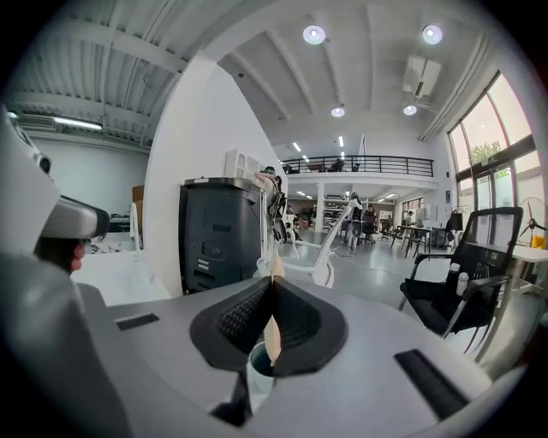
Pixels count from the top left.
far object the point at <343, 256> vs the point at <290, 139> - The point at <290, 139>.
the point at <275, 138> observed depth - 6.21 m.
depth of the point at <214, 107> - 1.67 m.
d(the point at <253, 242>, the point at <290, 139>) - 6.67 m.
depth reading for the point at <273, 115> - 4.96 m.
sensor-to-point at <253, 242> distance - 0.91 m.
